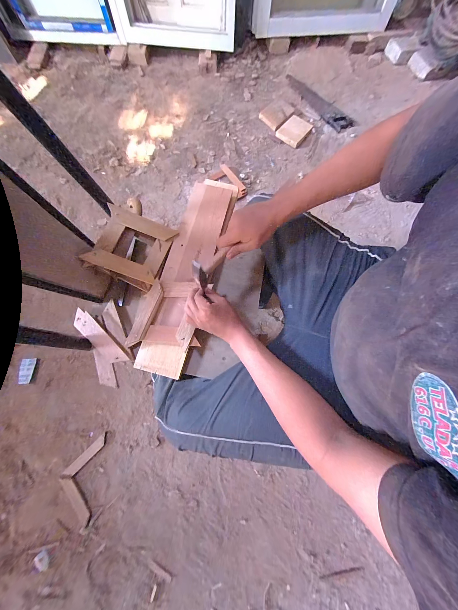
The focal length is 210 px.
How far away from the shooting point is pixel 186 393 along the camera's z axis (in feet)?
1.521

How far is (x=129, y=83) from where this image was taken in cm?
146.4

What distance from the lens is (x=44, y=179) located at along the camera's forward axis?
1193 mm

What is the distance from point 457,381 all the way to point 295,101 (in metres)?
1.869

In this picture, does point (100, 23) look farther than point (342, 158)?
Yes

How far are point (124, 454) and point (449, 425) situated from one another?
97.6 cm

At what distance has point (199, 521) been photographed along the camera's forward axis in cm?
77.3

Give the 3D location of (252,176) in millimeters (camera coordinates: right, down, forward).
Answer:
(137, -756, 1215)

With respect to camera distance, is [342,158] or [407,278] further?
[342,158]

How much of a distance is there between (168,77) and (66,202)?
1205 millimetres

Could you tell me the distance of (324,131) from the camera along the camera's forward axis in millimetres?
1295

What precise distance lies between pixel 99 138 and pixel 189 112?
0.596 meters

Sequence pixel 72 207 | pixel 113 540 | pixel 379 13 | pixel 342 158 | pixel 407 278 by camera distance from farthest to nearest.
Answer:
1. pixel 379 13
2. pixel 72 207
3. pixel 113 540
4. pixel 342 158
5. pixel 407 278

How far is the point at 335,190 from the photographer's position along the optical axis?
15.30 inches

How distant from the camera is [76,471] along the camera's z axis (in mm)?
757

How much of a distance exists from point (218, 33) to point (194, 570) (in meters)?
2.856

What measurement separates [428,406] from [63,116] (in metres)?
2.216

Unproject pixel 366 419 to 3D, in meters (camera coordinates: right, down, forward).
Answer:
(0.200, 0.167, 0.299)

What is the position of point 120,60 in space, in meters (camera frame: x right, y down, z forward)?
(-0.774, -1.749, 1.481)

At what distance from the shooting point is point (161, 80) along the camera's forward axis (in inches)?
58.89

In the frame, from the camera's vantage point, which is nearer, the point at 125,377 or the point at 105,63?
the point at 125,377

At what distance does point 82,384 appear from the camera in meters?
0.858

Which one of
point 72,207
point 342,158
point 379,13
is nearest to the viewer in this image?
point 342,158
